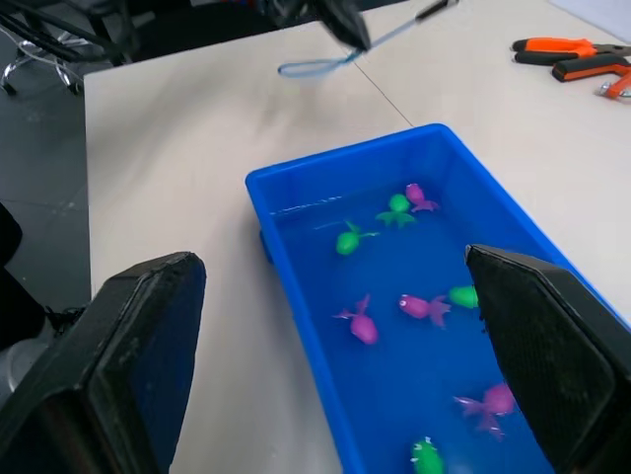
Q1. Where along the depth axis is the surface at (483, 208), counting from the camera? A rough figure will do. Write numbers in words.
A1. Thirty-one centimetres.

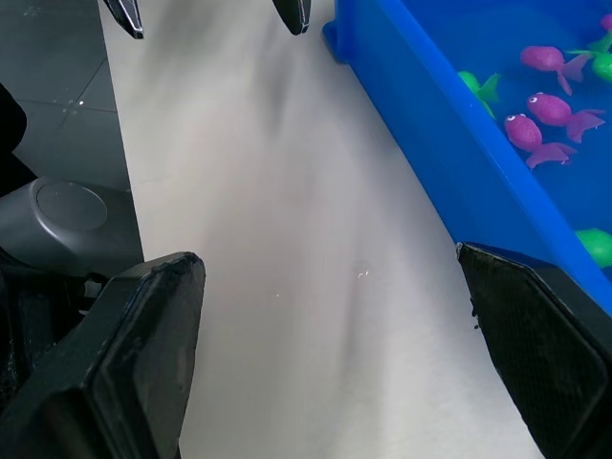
Q2. Where along the depth axis is the surface at (249, 292), counting from the camera? A rough figure will do. Write numbers in words.
A2. Twenty centimetres.

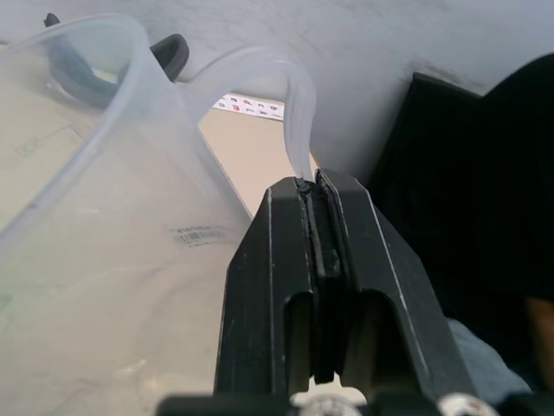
Q3. Where along the depth axis is the surface at (313, 36), counting from the camera? A rough figure will do. Write numbers in words.
A3. Sixty-four centimetres.

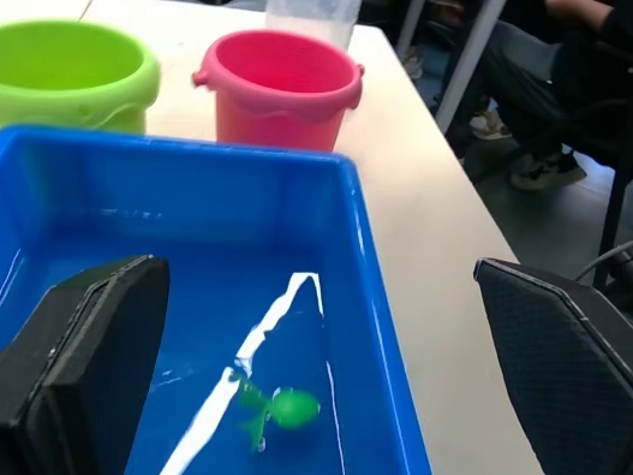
Q4. Where along the depth axis is the surface at (124, 273), counting from the camera? A rough figure will do. Write numbers in words.
A4. Seven centimetres.

